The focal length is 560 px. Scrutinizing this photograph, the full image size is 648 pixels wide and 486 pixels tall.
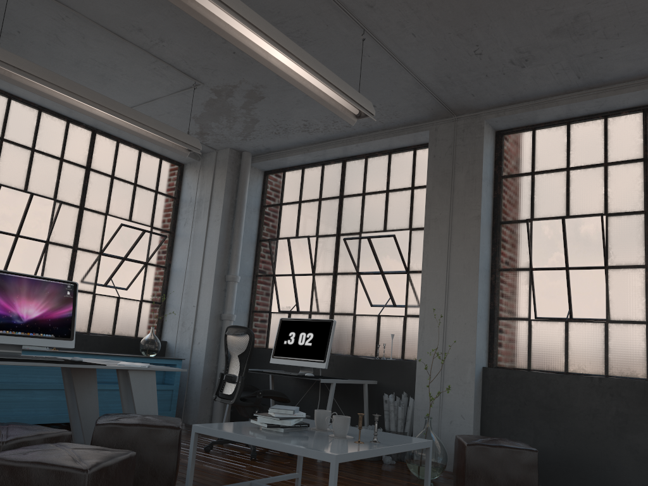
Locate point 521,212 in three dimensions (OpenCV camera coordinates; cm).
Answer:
(182, -43, 519)

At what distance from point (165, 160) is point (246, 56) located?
2.79 m

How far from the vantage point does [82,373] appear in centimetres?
446

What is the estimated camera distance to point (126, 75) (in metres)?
5.16

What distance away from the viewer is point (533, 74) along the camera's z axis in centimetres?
454

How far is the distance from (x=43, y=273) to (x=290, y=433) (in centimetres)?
390

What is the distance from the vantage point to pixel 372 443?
297 cm

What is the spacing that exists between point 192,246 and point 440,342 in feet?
10.9

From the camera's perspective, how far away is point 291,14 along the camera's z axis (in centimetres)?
402

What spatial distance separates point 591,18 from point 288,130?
3216mm

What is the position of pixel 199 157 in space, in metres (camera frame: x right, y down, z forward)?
(-1.58, -1.27, 7.09)

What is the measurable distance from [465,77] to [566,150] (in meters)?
1.20

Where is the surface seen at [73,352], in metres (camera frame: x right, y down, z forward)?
(-2.34, 0.87, 5.23)

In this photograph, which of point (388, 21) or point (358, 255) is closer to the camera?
point (388, 21)

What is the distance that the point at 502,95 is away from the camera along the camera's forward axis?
4940 millimetres

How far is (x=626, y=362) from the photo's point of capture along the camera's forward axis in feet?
14.6

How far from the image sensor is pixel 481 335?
196 inches

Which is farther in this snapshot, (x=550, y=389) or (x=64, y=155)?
(x=64, y=155)

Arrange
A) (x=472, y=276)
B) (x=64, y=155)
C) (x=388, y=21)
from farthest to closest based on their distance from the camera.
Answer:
(x=64, y=155) > (x=472, y=276) > (x=388, y=21)

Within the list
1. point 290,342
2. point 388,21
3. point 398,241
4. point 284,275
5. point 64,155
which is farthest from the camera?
point 398,241

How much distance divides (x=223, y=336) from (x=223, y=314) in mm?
255

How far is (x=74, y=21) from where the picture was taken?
435 centimetres

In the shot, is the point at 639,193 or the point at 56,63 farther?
the point at 56,63
